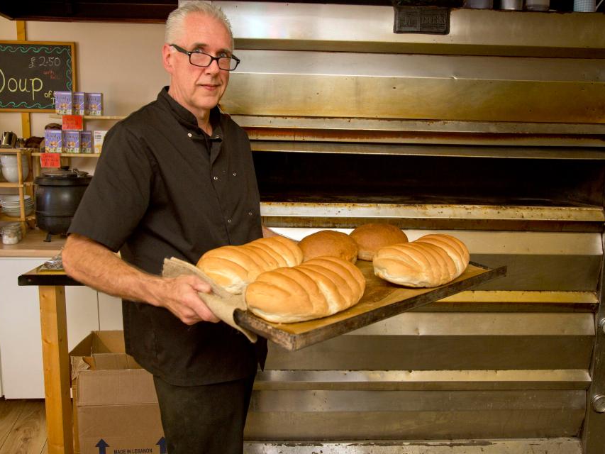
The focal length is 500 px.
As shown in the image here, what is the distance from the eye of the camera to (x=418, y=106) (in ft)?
6.85

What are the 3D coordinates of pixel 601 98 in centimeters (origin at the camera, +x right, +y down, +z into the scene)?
(124, -53, 210)

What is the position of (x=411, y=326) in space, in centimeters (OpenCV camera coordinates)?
(47, 43, 216)

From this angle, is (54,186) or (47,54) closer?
(54,186)

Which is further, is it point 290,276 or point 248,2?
point 248,2

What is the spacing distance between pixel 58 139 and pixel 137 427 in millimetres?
2165

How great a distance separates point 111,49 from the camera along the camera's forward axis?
3831mm

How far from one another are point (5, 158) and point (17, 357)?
53.6 inches

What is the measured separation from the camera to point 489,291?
216cm

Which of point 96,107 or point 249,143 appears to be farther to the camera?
point 96,107

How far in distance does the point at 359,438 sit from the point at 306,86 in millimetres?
1543

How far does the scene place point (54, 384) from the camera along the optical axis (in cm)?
234

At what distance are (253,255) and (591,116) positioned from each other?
1.66 metres

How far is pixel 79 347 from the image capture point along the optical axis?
2.67 meters

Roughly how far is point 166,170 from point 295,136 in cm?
76

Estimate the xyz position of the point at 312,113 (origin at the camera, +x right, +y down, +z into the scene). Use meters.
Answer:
(0.04, -0.47, 2.08)

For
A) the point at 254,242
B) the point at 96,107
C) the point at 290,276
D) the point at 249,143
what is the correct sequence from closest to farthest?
the point at 290,276 → the point at 254,242 → the point at 249,143 → the point at 96,107

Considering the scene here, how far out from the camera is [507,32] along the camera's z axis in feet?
6.64

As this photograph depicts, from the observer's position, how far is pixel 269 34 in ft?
6.46

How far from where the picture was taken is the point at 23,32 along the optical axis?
3.77 meters

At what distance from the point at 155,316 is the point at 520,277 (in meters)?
1.52

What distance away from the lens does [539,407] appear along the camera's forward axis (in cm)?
224

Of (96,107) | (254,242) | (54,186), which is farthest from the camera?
(96,107)
